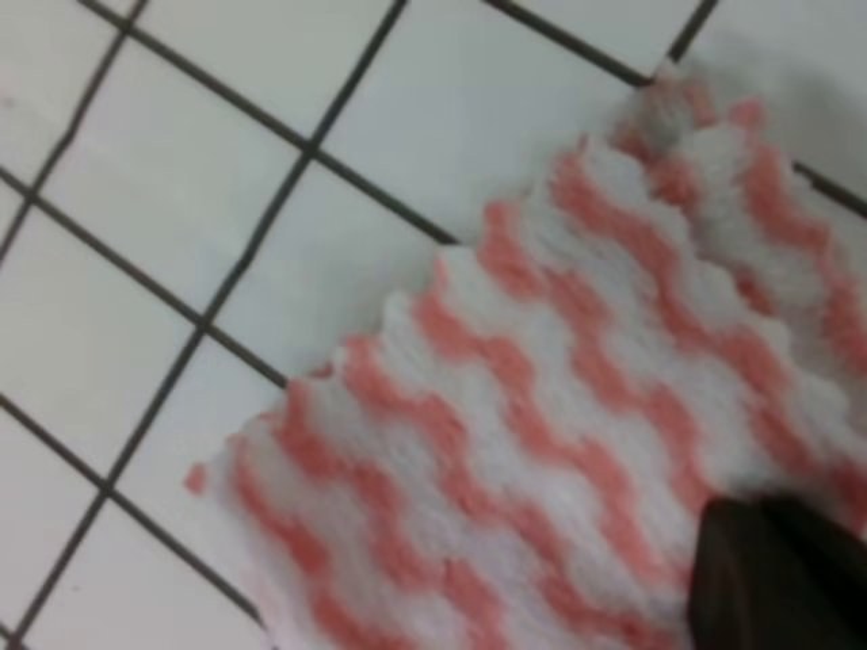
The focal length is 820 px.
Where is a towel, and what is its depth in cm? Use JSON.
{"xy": [492, 477], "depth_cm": 12.9}
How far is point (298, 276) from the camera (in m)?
0.161
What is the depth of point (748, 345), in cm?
11.6
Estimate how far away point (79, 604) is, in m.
0.173
